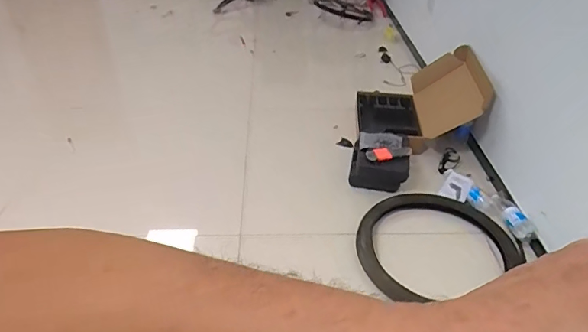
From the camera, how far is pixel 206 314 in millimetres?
181

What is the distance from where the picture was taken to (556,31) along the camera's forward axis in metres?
2.084

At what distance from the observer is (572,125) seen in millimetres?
2427

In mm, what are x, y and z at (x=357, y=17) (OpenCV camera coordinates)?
(375, -873, 2611)

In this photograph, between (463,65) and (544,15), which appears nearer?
(463,65)

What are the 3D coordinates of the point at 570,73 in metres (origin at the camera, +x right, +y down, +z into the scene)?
(1.384, -0.460, 2.220)

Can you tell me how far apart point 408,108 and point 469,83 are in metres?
0.261

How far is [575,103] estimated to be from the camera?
7.627 ft

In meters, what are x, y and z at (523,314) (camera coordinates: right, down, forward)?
(0.077, 0.049, 0.148)

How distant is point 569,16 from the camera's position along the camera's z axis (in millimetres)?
2012

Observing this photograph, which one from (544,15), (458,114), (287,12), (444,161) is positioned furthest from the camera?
(287,12)

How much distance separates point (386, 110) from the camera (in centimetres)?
194.8

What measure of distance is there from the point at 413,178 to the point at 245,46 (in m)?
1.269

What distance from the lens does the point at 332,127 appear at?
6.081 feet

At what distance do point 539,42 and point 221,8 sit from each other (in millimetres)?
1774

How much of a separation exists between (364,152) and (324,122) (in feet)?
1.116

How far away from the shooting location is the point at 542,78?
2330mm

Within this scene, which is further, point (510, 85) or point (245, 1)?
point (245, 1)

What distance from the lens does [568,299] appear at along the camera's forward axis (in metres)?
0.144

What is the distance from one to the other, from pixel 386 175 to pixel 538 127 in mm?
1508

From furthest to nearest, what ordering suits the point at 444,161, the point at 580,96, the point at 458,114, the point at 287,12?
the point at 287,12 → the point at 580,96 → the point at 458,114 → the point at 444,161
